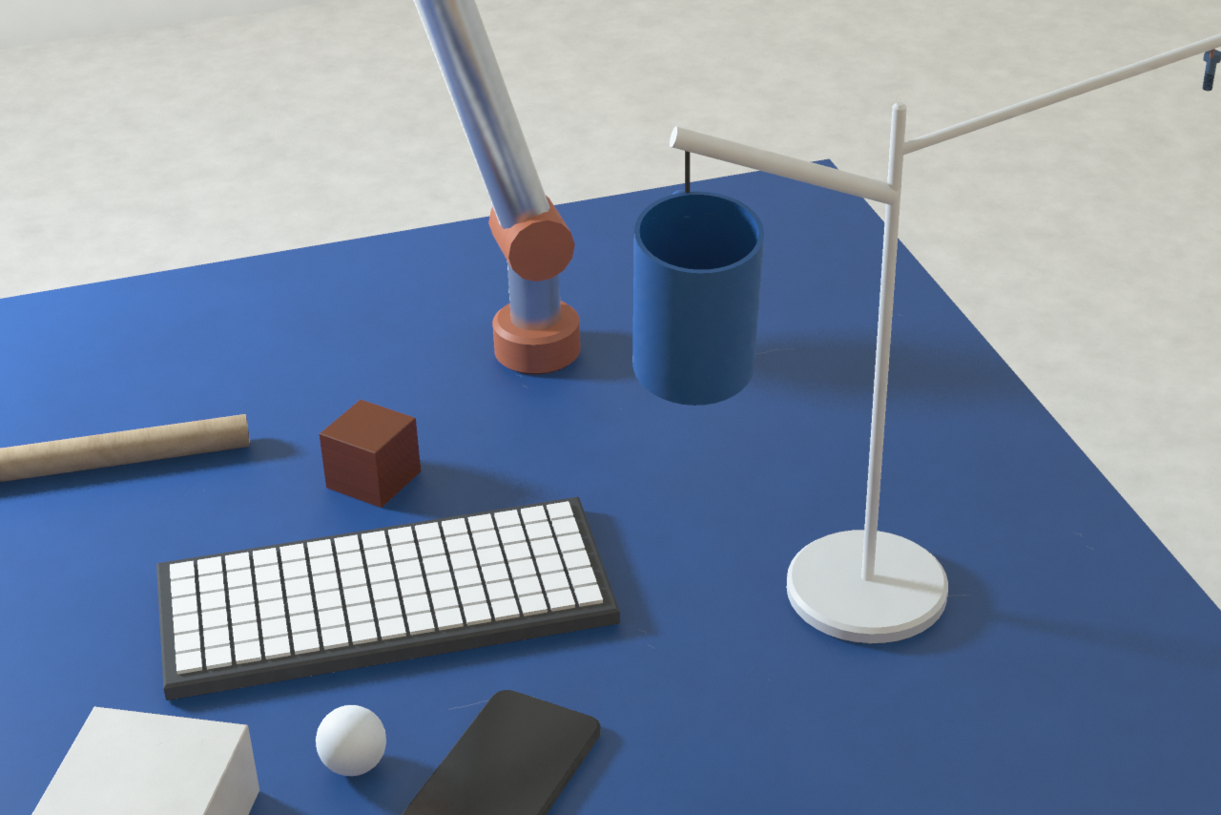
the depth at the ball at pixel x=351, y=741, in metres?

roughly 1.17 metres

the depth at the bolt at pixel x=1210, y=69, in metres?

roughly 1.12 metres

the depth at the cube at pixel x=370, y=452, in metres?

roughly 1.39 metres

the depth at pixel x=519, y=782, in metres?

roughly 1.18 metres

